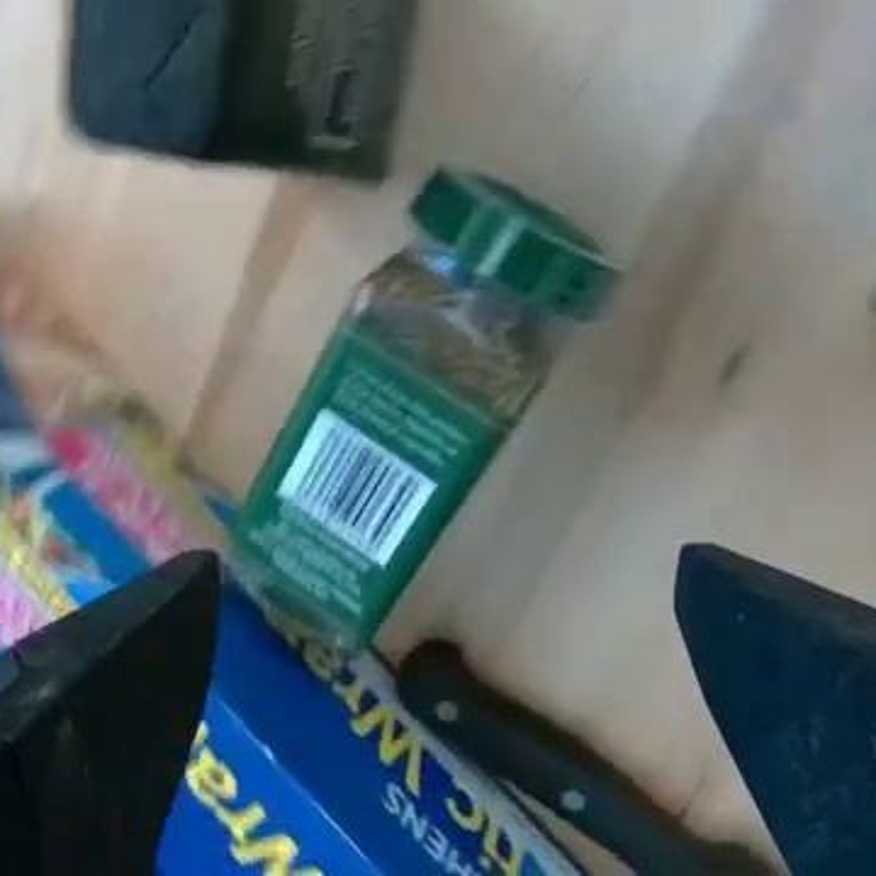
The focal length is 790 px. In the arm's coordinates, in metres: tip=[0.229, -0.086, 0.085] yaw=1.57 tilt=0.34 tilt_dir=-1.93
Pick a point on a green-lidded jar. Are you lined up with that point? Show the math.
Green-lidded jar: at (439, 356)
Going straight down, the gripper lands at: (528, 439)
Error right in the picture: about -0.012 m
Error up in the picture: about 0.025 m
Picture right, in the arm's axes = (cos(yaw), sin(yaw)) = (cos(1.57), sin(1.57)) = (0.001, 1.000)
Picture up, in the arm's axes = (-sin(yaw), cos(yaw)) = (-1.000, 0.001)
Move = error right * picture right + error up * picture up = -0.012 * (0.001, 1.000) + 0.025 * (-1.000, 0.001) = (-0.025, -0.012) m
New position = tip + move = (0.229, -0.086) + (-0.025, -0.012) = (0.204, -0.098) m
Length of the move = sqrt((-0.025)^2 + (-0.012)^2) = 0.028 m
Lined up (within 0.02 m)? 0.028 >= 0.02, so no
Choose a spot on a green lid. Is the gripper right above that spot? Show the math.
Green lid: at (514, 242)
Going straight down, the gripper lands at: (528, 439)
Error right in the picture: about 0.002 m
Error up in the picture: about 0.046 m
Picture right, in the arm's axes = (cos(yaw), sin(yaw)) = (cos(1.57), sin(1.57)) = (0.001, 1.000)
Picture up, in the arm's axes = (-sin(yaw), cos(yaw)) = (-1.000, 0.001)
Move = error right * picture right + error up * picture up = 0.002 * (0.001, 1.000) + 0.046 * (-1.000, 0.001) = (-0.046, 0.002) m
New position = tip + move = (0.229, -0.086) + (-0.046, 0.002) = (0.183, -0.084) m
Length of the move = sqrt((-0.046)^2 + 0.002^2) = 0.046 m
Lined up (within 0.02 m)? 0.046 >= 0.02, so no
